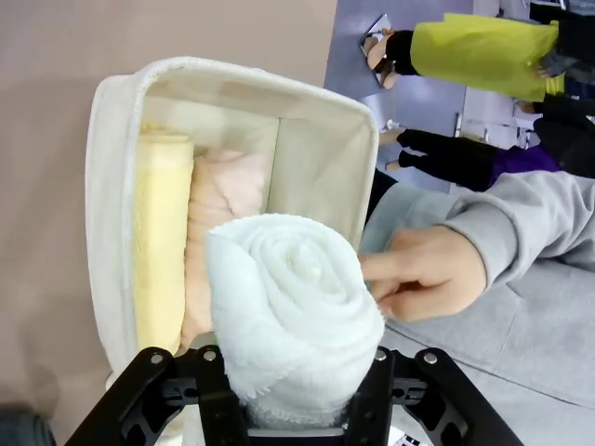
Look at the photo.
Checking: how far is the yellow towel at (160, 242) from my camera right now in mm? Leave out the unit.

250

Length of the straight line joining the white towel at (293, 325) and the point at (304, 91) in mm? Leave out the unit.

188

Depth estimate for the white towel at (293, 325), please. Measure in mm. Leave out the unit.

89

What's the distance from my viewpoint to the point at (111, 73) in mm? Leave out the unit.

244

How far is the point at (304, 91) beyond the point at (126, 163) as seen from the camera in mm? Leave out the unit.

66

How far is the point at (409, 236) from where the picture was taken in mm? Leave out the unit.

285

How far off is the point at (243, 406) from whoever took this picture in mm? Leave out the unit.

83

is the point at (207, 169) further away than 100 mm from cam
(Y/N)

Y

